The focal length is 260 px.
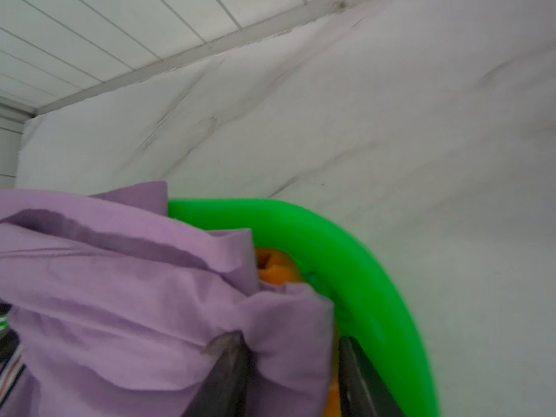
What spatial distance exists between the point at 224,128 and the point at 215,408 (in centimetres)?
22.8

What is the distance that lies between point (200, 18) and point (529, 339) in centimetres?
34.7

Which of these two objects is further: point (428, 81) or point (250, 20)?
point (250, 20)

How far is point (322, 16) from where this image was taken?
0.721 feet

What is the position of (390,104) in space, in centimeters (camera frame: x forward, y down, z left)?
(17.8, -6.9, -8.0)

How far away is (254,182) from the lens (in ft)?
0.751

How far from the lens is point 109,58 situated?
1.139ft

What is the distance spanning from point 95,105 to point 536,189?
49.9 centimetres

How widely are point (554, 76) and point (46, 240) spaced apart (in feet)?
0.885

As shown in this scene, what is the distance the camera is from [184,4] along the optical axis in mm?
253

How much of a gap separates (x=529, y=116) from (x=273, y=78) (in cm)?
18.8

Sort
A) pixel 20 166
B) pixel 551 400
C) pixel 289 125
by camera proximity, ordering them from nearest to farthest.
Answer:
pixel 551 400 < pixel 289 125 < pixel 20 166

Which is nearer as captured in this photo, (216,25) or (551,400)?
(551,400)

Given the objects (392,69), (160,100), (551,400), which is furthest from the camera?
(160,100)

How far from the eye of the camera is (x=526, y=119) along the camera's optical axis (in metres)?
0.138

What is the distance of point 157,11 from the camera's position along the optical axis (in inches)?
10.43

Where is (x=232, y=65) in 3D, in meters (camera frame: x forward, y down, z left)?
(0.267, -0.136, 0.046)

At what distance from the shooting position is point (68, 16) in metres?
0.291

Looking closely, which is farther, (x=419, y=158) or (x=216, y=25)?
(x=216, y=25)

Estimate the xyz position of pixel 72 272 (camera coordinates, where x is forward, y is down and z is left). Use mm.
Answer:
(112, 24, 83)

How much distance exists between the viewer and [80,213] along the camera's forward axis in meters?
0.122

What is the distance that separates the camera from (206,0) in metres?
0.244

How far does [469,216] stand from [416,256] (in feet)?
0.124
